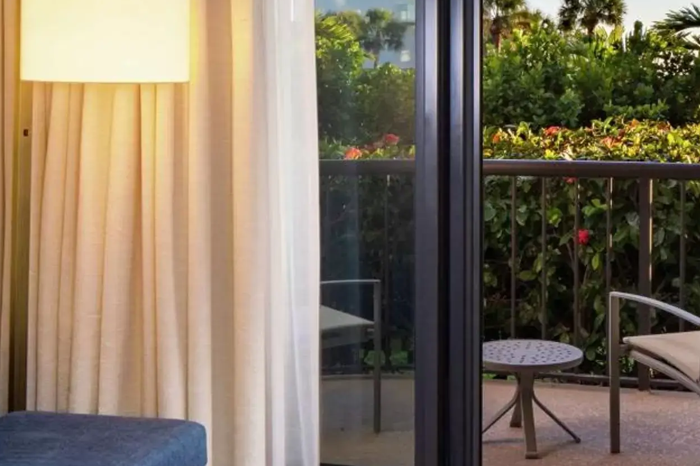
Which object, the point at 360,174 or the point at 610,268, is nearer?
the point at 360,174

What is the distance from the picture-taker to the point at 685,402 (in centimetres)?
518

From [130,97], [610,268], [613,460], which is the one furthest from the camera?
[610,268]

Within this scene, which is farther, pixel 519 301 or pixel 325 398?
pixel 519 301

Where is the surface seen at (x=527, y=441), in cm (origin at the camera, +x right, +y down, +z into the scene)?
(67, 78, 443)

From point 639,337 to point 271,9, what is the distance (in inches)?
74.1

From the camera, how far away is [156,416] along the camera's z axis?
3464 millimetres

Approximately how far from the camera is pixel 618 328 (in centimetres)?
487

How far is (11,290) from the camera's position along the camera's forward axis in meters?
3.49

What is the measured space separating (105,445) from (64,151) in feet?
3.45

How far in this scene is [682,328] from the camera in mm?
5399

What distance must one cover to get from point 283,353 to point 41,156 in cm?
93

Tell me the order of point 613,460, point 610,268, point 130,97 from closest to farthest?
1. point 130,97
2. point 613,460
3. point 610,268

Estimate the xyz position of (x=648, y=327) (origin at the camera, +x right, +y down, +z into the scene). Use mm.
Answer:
(1381, 439, 5380)

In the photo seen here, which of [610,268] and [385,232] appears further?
[610,268]

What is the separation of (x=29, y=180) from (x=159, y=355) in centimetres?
67

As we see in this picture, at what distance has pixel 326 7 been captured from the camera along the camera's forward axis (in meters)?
3.53

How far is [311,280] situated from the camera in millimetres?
3482

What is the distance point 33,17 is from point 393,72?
3.40 feet

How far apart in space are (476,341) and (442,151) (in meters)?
0.59

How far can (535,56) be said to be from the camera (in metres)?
5.73

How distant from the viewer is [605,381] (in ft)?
17.9

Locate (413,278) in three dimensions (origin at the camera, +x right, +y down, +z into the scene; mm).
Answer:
(196, 137, 3547)
